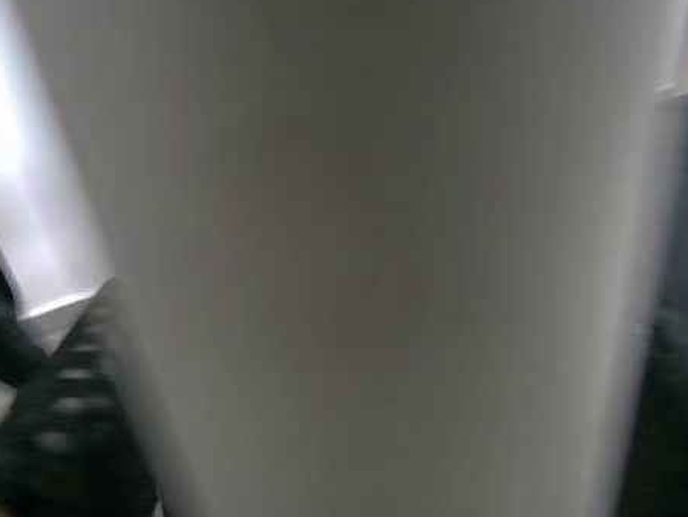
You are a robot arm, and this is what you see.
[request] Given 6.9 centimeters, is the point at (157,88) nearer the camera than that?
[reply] Yes.
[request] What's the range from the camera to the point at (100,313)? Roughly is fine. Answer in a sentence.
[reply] I'd say 7 centimeters.
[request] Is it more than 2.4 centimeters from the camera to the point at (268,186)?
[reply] Yes.
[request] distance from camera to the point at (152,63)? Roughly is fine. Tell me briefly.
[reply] Looks like 5 centimeters.
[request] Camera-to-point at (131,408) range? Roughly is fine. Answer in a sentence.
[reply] The camera is 6 centimeters from the point at (131,408).
